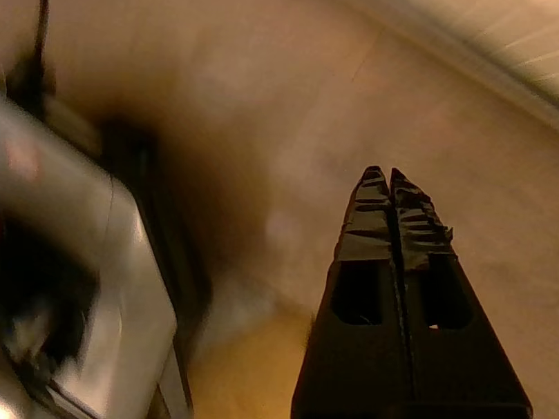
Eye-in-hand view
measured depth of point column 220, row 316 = 77cm.
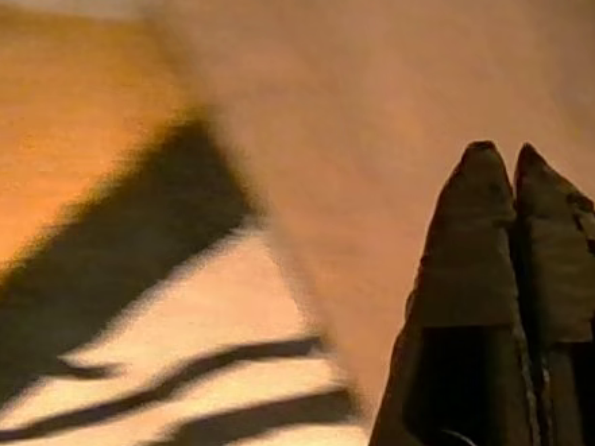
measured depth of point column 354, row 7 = 53cm.
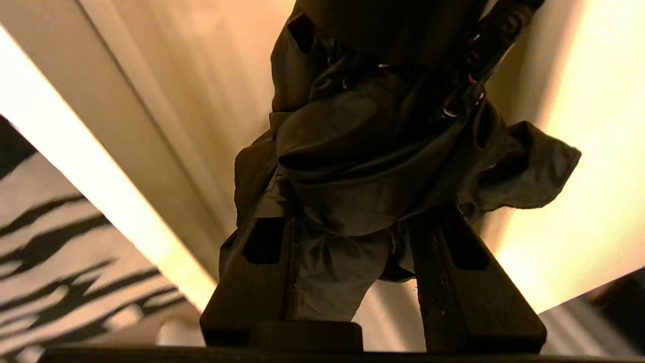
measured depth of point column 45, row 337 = 72cm.
